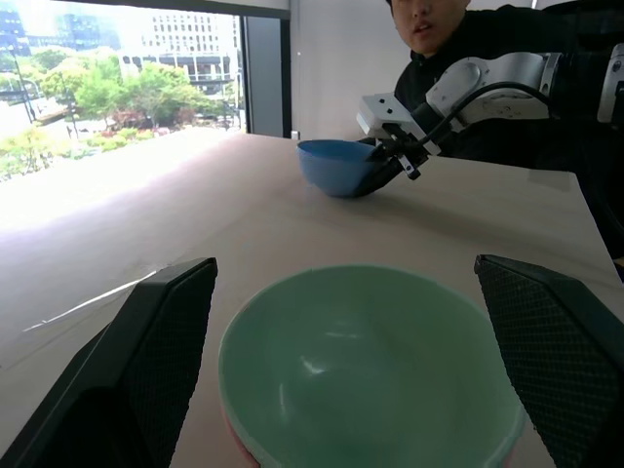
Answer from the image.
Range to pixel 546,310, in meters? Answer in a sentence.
Seen from the camera, pixel 546,310 lies at a depth of 0.073 m.

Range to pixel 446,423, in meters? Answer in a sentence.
Seen from the camera, pixel 446,423 lies at a depth of 0.201 m.

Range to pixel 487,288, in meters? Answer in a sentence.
Seen from the camera, pixel 487,288 lies at a depth of 0.098 m.

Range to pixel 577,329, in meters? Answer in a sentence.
Seen from the camera, pixel 577,329 lies at a depth of 0.065 m.

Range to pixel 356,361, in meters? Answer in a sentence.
Seen from the camera, pixel 356,361 lies at a depth of 0.237 m.

